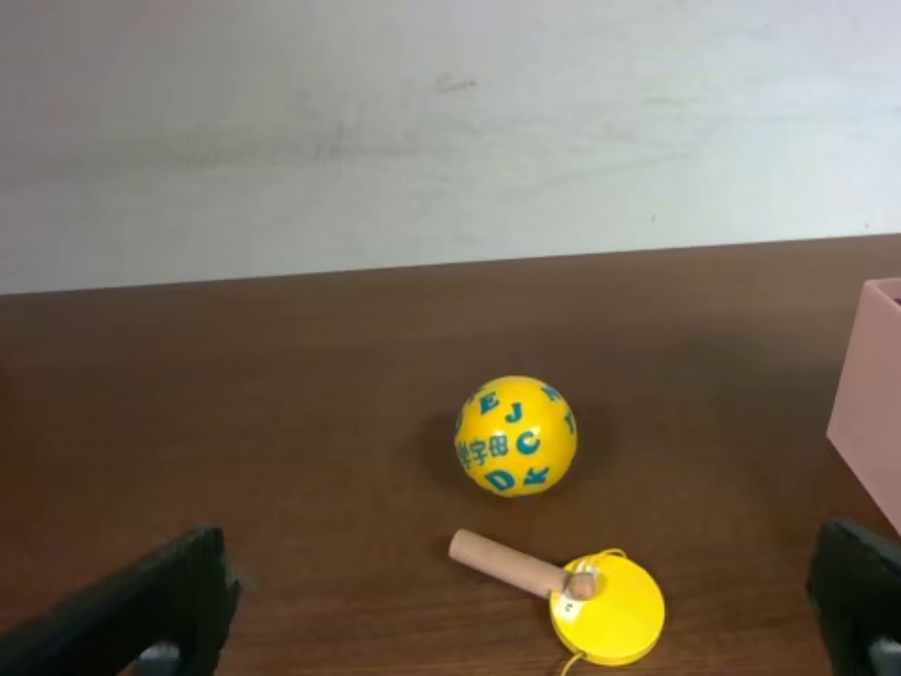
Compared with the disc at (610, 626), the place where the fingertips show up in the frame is higher.
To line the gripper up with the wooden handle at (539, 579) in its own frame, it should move 0.6 centimeters to the right and 14.6 centimeters down.
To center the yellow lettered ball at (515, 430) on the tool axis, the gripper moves 0.5 centimeters to the left and 10.1 centimeters down.
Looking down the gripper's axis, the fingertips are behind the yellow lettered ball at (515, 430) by 18.0 centimeters.
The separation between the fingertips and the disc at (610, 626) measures 18.7 centimeters.
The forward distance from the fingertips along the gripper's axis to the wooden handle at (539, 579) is 12.8 centimeters.
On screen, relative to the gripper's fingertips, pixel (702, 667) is lower.
